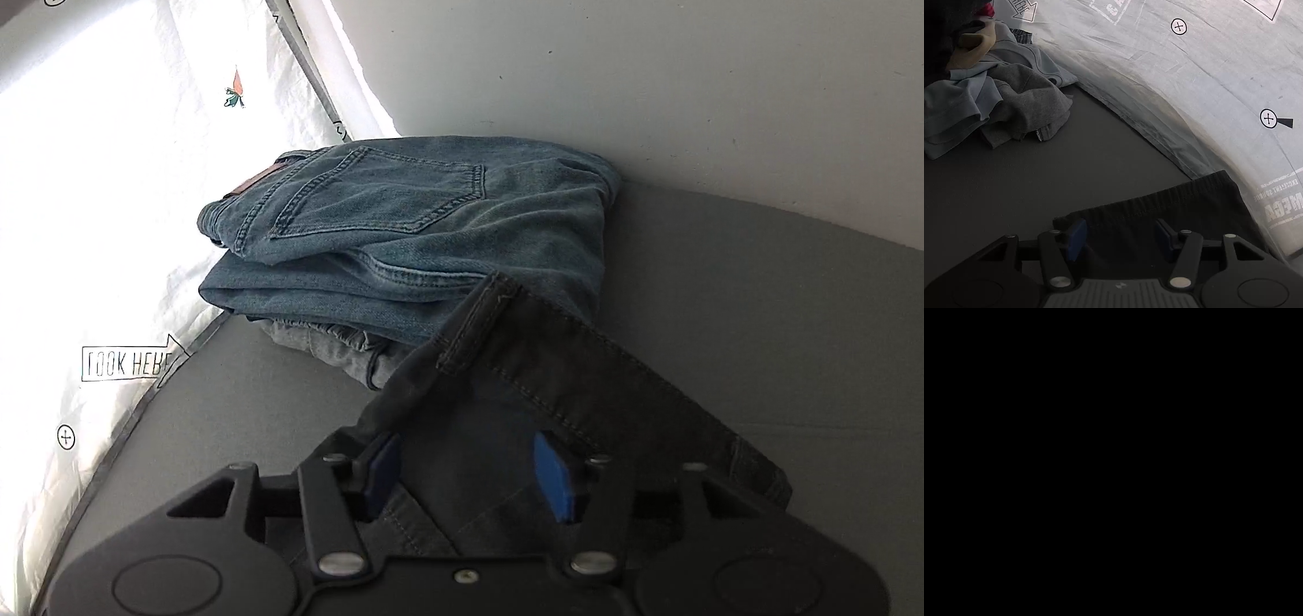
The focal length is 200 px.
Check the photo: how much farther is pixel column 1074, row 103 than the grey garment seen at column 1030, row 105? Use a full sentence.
Seen from the camera, pixel column 1074, row 103 lies further off than the grey garment seen at column 1030, row 105 by about 129 millimetres.
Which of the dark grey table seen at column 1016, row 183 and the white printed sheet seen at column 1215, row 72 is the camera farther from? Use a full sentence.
Between the dark grey table seen at column 1016, row 183 and the white printed sheet seen at column 1215, row 72, the one lying at greater depth is the white printed sheet.
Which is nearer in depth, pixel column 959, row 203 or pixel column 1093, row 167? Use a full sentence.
Between pixel column 959, row 203 and pixel column 1093, row 167, the lens is nearest to pixel column 959, row 203.
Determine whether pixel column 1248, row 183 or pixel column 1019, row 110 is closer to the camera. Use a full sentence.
Between pixel column 1248, row 183 and pixel column 1019, row 110, the one closer to the camera is pixel column 1019, row 110.
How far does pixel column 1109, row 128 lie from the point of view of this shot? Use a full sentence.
Relative to the camera, pixel column 1109, row 128 sits at a depth of 340 millimetres.
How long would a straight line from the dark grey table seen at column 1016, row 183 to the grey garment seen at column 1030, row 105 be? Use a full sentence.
A straight line from the dark grey table seen at column 1016, row 183 to the grey garment seen at column 1030, row 105 would be 94 millimetres long.
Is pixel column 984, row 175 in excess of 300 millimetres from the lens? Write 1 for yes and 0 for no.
0
